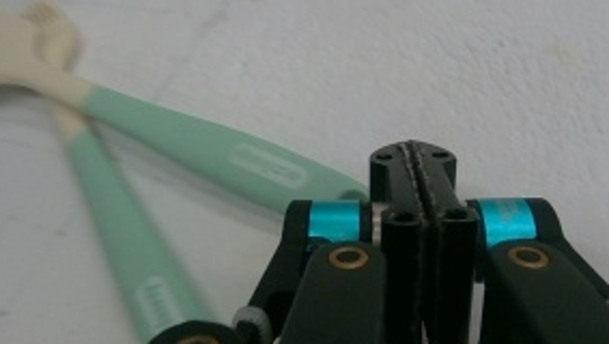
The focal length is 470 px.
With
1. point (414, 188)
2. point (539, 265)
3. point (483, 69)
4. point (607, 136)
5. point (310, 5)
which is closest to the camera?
point (539, 265)

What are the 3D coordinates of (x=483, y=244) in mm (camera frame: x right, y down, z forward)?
(30, 12, 75)

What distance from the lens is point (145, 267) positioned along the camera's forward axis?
0.123m

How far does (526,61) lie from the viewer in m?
0.133

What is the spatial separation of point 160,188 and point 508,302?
10.7 cm

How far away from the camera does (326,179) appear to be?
0.340ft

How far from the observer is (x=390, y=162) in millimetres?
93

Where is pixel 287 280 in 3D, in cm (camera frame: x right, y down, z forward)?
(-0.2, 1.7, 7.5)

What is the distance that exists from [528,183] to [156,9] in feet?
0.499

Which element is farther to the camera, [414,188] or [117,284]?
[117,284]

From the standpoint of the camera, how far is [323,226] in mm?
82

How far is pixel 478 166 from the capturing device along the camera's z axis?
119 mm

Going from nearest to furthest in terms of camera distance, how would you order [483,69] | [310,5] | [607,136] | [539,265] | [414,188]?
[539,265] → [414,188] → [607,136] → [483,69] → [310,5]

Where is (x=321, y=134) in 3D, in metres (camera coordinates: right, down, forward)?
(0.005, -0.011, 0.137)

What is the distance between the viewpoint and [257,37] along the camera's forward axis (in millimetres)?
166

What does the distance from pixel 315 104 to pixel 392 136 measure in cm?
2.7

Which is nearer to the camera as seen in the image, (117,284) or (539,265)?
(539,265)

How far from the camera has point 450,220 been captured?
7.2 centimetres

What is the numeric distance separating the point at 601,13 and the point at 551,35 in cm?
1.8

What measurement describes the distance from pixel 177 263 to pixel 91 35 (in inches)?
4.33

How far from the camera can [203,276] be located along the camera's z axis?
12.2cm

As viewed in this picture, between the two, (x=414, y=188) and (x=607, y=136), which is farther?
(x=607, y=136)

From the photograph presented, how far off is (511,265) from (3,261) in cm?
13.6
